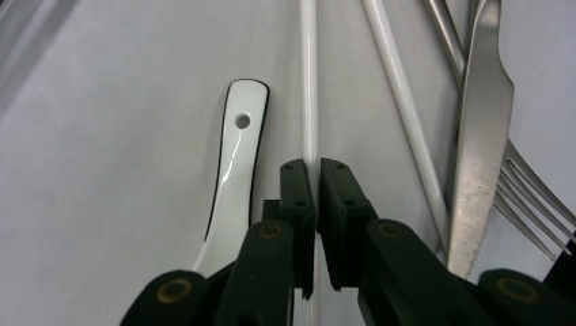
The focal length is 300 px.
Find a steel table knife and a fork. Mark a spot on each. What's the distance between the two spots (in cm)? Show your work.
Steel table knife: at (488, 87), depth ≈ 12.3 cm
Fork: at (519, 177), depth ≈ 12.9 cm
Gap in the image plane ≈ 4.2 cm
Depth gap = 12.9 − 12.3 = 0.6 cm
Straight-line distance = √(gap in the image plane² + depth gap²) = √(4.2² + 0.6²) = 4.2 cm
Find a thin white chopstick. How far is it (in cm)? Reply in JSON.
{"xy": [420, 156], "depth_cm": 13.0}
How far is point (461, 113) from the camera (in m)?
0.12
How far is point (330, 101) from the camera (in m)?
0.13
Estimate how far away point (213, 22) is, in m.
0.13
